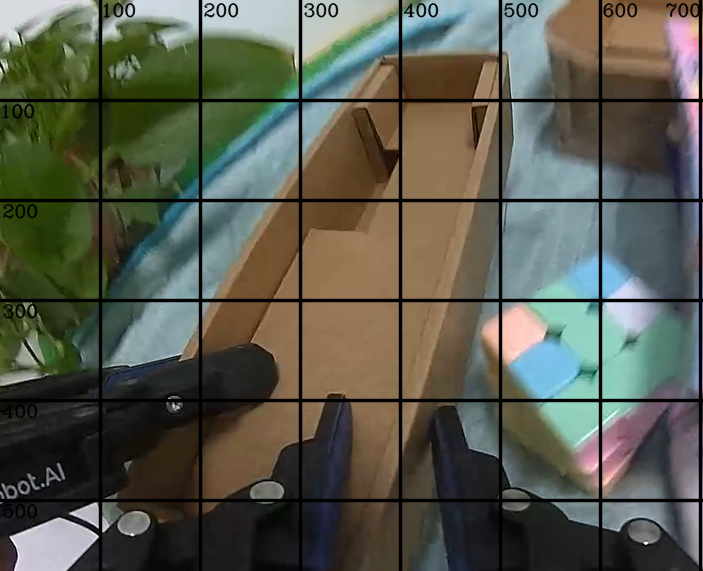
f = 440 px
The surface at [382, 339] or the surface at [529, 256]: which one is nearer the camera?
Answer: The surface at [382, 339].
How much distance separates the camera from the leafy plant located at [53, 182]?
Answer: Around 22.1 centimeters.
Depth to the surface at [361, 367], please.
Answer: Around 14.1 centimeters.
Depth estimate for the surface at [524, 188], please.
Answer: Around 23.2 centimeters.
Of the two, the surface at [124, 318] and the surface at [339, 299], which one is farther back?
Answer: The surface at [124, 318].
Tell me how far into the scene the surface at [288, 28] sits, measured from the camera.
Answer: Around 80.3 centimeters.
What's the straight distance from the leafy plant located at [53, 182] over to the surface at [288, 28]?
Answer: Around 75.3 centimeters.
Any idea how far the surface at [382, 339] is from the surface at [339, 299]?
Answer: Around 2.5 centimeters.
